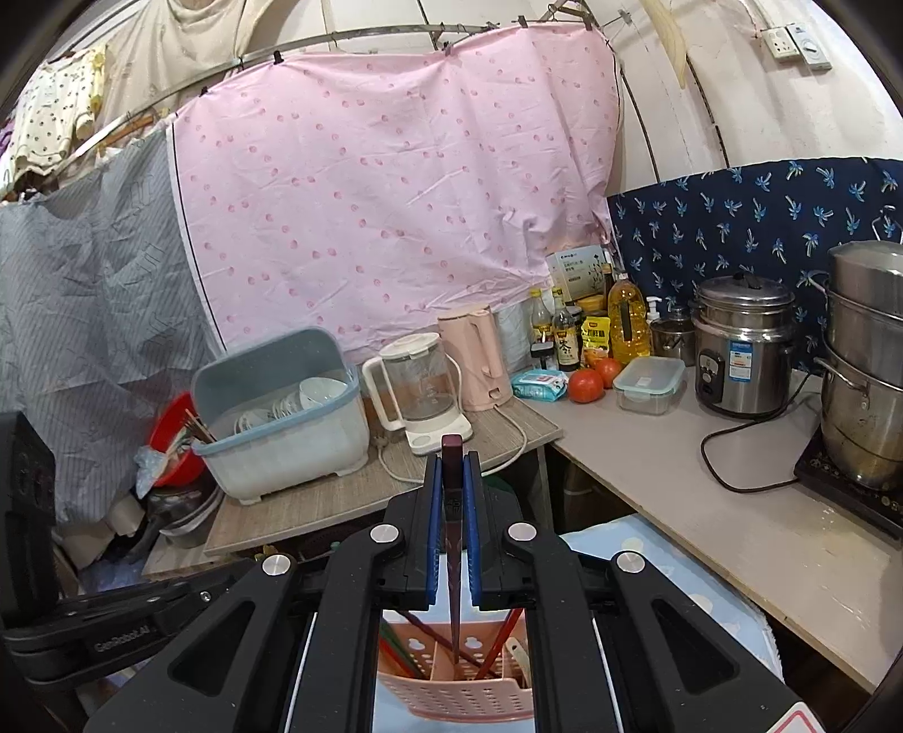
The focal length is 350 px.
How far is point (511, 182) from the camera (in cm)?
94.9
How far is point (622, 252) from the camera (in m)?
1.090
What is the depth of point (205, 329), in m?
0.767
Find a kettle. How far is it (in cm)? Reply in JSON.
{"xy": [468, 332], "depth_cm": 80.1}
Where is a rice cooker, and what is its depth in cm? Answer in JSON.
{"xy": [744, 324], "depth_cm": 48.0}
